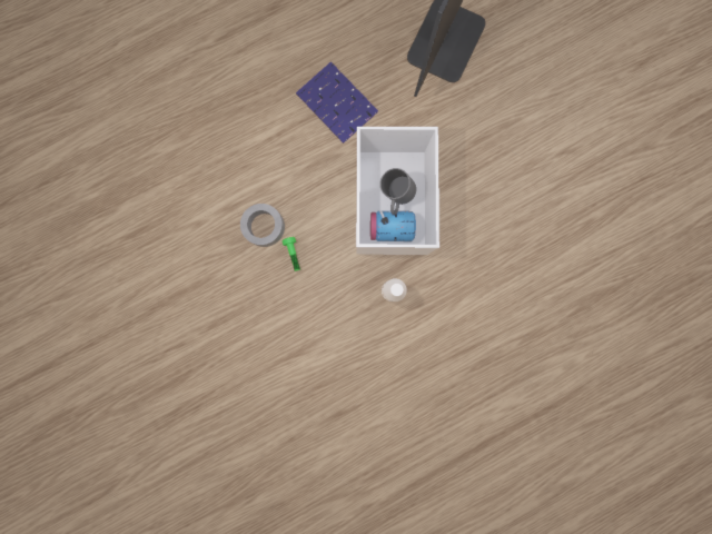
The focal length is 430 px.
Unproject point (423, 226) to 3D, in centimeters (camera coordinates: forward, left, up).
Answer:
(121.1, -19.0, 11.5)

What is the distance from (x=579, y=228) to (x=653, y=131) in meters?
0.362

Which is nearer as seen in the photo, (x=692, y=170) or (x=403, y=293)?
(x=403, y=293)

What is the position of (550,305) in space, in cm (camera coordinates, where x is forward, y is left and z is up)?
(119.8, -54.3, -10.7)

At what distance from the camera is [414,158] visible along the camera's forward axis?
1226 millimetres

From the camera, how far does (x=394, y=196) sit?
1.168m

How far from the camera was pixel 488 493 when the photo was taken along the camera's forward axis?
3.803ft

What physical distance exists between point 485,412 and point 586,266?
1.633 feet

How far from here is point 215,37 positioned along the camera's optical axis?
1.255 metres

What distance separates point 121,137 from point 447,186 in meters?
0.947

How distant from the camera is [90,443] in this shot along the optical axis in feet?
3.829

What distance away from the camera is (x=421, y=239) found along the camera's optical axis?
1.208 m

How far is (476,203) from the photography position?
1219 millimetres

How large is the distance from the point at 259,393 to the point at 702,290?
126.9 centimetres

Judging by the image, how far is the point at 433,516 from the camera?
1.154m

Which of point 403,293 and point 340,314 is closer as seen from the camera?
point 403,293

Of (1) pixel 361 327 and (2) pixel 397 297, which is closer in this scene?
(2) pixel 397 297
